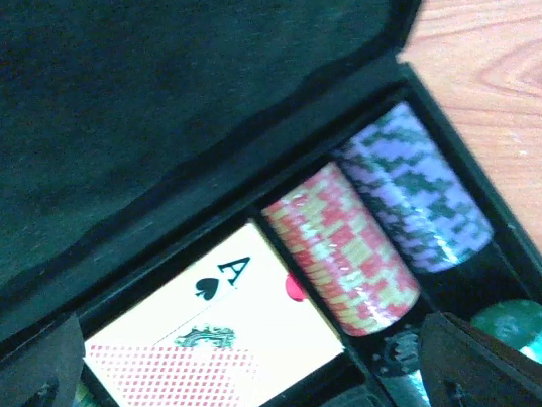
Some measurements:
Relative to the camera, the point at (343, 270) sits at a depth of 16 centimetres.
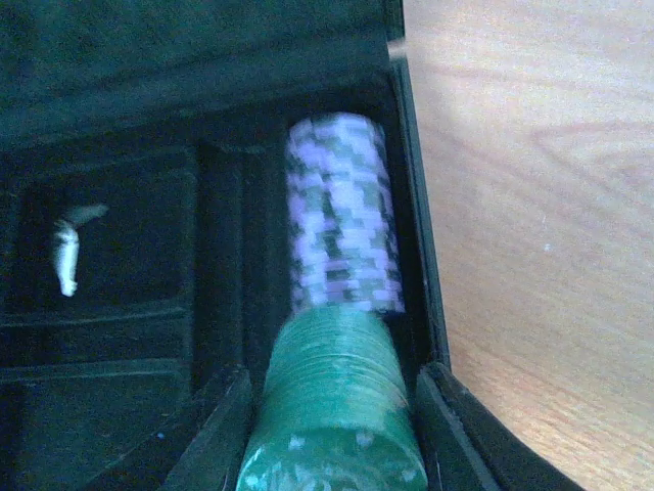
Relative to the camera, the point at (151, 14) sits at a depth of 16 centimetres.
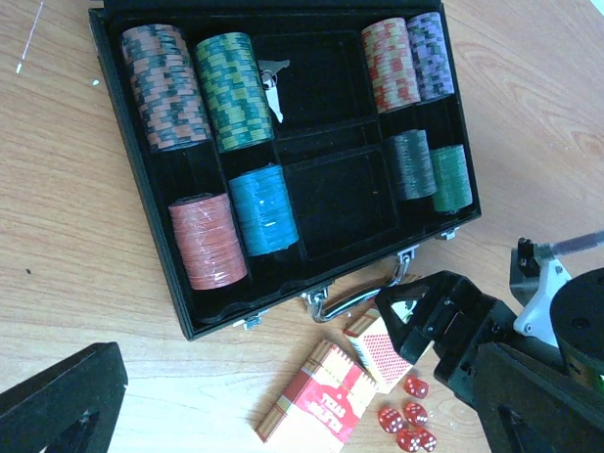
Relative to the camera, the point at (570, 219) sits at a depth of 52 centimetres.
